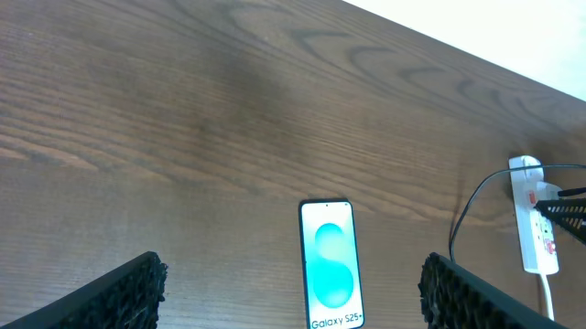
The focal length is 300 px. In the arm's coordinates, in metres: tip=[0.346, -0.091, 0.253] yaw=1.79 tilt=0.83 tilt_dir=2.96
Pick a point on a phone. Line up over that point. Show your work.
Phone: pixel (334, 305)
Going straight down, the gripper lands at: (202, 257)
Offset right in the image: about 0.160 m
Offset up in the image: about -0.056 m
Image right, in the arm's axes = (cos(yaw), sin(yaw)) = (cos(1.79), sin(1.79)) = (-0.217, 0.976)
Image up, in the arm's axes = (-sin(yaw), cos(yaw)) = (-0.976, -0.217)
Move = offset right * image right + offset up * image up = 0.160 * (-0.217, 0.976) + (-0.056) * (-0.976, -0.217) = (0.020, 0.168) m
Goal = tip + move = (0.346, -0.091) + (0.020, 0.168) = (0.366, 0.077) m
Distance to move = sqrt(0.020^2 + 0.168^2) = 0.169 m
Lined up before the move (within 0.02 m)? 0.169 >= 0.02, so no
